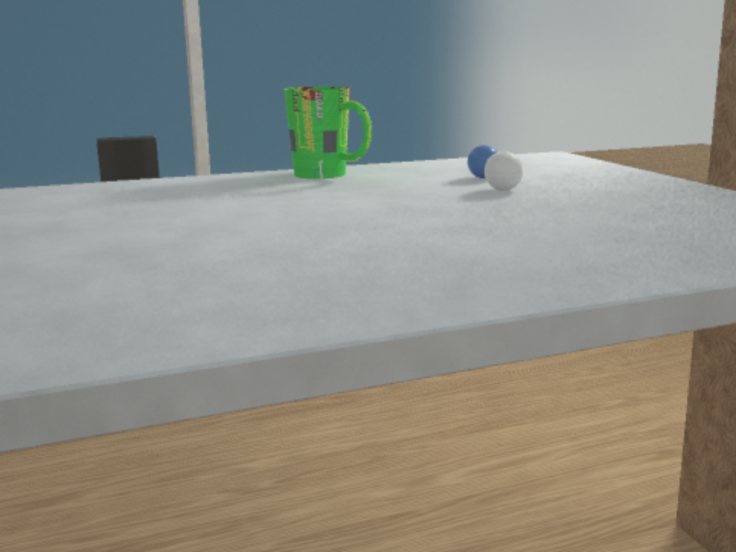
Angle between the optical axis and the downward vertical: 73°
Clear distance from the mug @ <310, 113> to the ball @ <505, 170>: 14.7 cm
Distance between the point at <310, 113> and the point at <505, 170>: 24.5 cm
